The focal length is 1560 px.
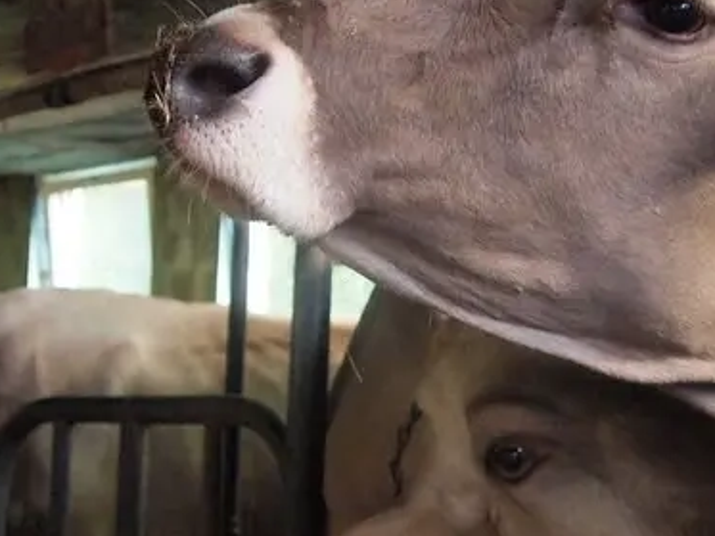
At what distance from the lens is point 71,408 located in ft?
11.3

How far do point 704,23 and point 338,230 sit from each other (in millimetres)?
444

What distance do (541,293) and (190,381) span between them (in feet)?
9.12

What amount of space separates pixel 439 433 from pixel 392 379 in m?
0.54

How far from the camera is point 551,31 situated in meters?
1.64

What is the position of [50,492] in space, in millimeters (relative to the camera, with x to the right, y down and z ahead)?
(-704, 524, 3734)

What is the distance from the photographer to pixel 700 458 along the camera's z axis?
2187 mm

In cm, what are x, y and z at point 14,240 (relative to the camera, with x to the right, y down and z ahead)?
(-243, -19, 1162)

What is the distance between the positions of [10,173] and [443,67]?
1028 cm

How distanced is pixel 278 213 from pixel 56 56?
2427 millimetres

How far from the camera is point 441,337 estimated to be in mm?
2810

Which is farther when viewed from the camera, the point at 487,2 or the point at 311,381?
the point at 311,381

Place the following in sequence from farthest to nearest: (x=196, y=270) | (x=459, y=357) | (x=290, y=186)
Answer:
(x=196, y=270) → (x=459, y=357) → (x=290, y=186)

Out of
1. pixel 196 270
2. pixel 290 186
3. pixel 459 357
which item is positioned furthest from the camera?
pixel 196 270

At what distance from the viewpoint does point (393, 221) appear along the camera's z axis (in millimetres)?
1644

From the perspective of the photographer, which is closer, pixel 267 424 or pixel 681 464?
pixel 681 464

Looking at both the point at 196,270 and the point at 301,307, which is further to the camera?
the point at 196,270

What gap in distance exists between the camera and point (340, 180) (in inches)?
63.4

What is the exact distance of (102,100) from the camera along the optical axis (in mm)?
3627

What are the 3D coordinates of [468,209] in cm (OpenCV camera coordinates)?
(12, -6, 163)

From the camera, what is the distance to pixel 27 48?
391 cm

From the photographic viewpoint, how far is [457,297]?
66.8 inches

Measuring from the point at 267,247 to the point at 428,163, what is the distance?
8136 millimetres
